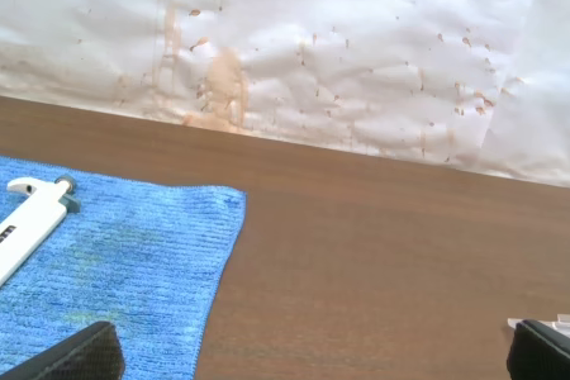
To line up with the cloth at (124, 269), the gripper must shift left.
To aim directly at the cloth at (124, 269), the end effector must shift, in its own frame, down.
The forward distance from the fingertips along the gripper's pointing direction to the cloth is 19.7 cm.
